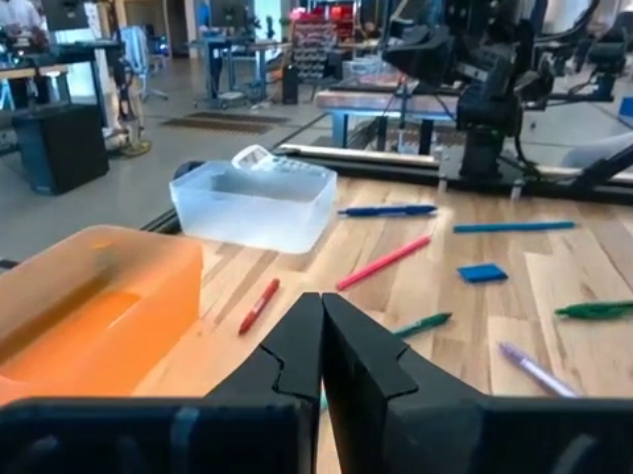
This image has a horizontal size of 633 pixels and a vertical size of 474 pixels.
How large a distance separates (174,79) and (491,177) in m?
5.538

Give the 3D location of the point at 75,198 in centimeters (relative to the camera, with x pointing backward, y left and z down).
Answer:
(-293.0, 172.1, -27.8)

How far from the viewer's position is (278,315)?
37.8cm

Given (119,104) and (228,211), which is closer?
(228,211)

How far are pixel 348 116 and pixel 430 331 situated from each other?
1479 millimetres

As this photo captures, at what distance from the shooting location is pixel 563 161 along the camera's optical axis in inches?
26.24

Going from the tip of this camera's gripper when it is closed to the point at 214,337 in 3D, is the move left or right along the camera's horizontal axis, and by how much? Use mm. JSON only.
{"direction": "left", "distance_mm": 87}

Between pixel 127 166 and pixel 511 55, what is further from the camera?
pixel 127 166

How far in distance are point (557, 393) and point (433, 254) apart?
0.679 feet

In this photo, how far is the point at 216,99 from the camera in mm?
5412

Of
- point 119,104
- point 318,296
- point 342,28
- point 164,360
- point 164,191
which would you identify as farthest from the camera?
point 342,28

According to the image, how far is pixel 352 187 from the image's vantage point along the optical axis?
2.259 feet

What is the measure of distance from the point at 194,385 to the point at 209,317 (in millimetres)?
81

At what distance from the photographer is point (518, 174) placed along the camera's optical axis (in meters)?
0.670

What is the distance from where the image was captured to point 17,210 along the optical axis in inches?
107.79

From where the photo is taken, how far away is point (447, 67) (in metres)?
0.504

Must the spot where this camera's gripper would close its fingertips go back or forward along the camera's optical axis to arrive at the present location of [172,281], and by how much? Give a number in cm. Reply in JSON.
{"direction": "forward", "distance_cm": 20.3}

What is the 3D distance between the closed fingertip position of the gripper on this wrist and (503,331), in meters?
0.304

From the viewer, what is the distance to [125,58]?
4005mm

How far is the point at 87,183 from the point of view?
3.214m

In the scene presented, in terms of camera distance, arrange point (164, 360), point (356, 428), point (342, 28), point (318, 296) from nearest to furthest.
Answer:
point (356, 428), point (318, 296), point (164, 360), point (342, 28)

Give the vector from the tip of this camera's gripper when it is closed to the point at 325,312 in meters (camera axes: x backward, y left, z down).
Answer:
(0.019, 0.001, -0.004)

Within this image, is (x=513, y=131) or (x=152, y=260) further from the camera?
(x=513, y=131)

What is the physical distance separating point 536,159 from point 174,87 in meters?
5.507

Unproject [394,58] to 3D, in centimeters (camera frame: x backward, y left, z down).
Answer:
(-49.5, -8.9, -20.4)

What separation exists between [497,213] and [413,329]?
1.015 feet

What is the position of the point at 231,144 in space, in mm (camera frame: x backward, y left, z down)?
(-4276, 866, -938)
